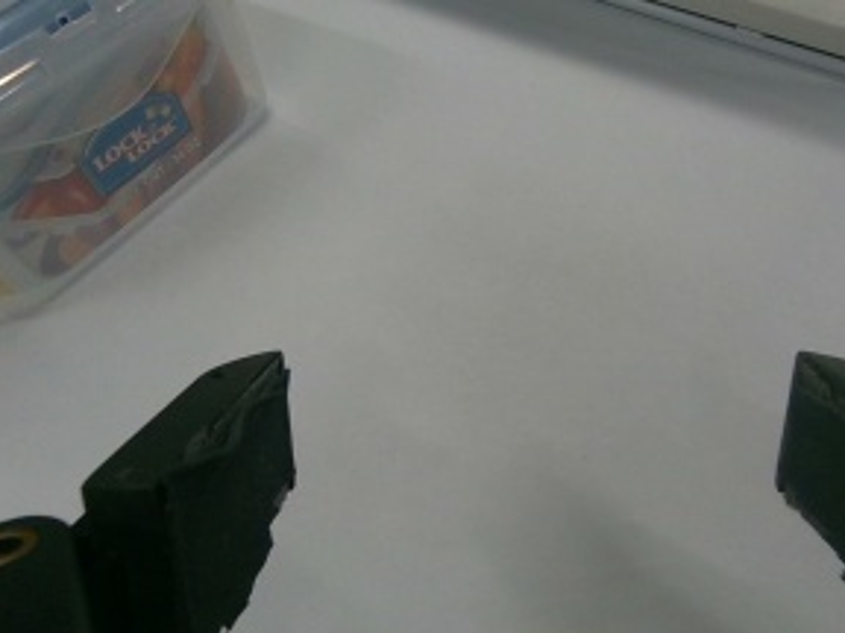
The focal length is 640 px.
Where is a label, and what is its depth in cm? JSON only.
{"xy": [142, 136], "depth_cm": 18.2}
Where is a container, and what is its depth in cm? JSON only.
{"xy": [51, 109], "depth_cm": 15.4}
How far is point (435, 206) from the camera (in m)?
0.200
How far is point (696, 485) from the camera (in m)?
0.151
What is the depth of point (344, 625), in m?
0.137
